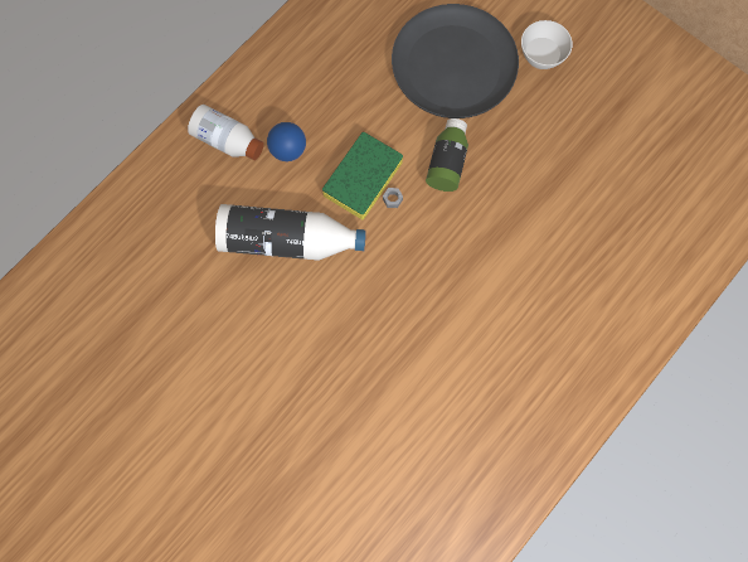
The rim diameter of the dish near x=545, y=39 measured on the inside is 73 mm.
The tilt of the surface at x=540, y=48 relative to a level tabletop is 0°.
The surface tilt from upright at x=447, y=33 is 90°.
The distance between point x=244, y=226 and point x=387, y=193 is 213 mm.
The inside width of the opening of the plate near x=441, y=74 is 189 mm.
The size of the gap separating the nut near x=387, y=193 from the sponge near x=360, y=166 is 6 mm.
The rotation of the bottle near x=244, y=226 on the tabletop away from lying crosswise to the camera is 5°.
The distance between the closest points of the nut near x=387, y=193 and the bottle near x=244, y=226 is 58 mm.
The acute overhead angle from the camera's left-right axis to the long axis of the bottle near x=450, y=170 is 76°.
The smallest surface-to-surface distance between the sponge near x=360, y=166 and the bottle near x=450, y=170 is 40 mm.
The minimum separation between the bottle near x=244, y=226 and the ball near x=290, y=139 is 79 mm.
